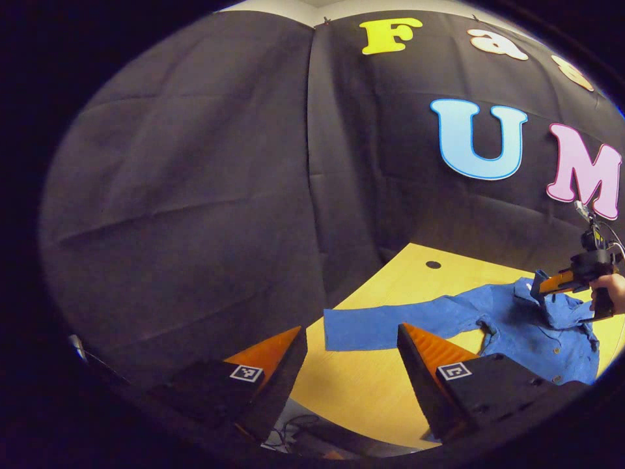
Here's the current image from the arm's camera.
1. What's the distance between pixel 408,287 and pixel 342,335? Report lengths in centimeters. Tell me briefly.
Close to 23.6 centimetres.
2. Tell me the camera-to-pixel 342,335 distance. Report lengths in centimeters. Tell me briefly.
The camera is 37.6 centimetres from pixel 342,335.
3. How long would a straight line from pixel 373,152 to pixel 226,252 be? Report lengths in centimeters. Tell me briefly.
Around 60.9 centimetres.
